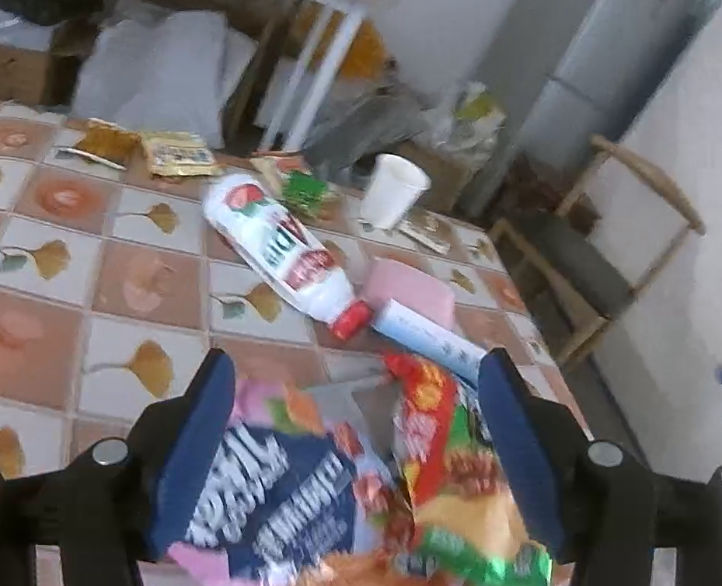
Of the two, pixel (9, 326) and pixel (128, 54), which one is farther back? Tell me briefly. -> Given pixel (9, 326) and pixel (128, 54), the farther one from the lens is pixel (128, 54).
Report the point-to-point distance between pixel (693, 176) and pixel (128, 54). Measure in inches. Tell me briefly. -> The 3D distance between pixel (693, 176) and pixel (128, 54) comes to 76.8 in.
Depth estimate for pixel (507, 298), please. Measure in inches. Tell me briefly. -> From the viewpoint of this photo, pixel (507, 298) is 26.8 in away.
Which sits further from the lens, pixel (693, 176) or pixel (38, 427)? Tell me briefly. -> Of pixel (38, 427) and pixel (693, 176), the one with the larger depth is pixel (693, 176).
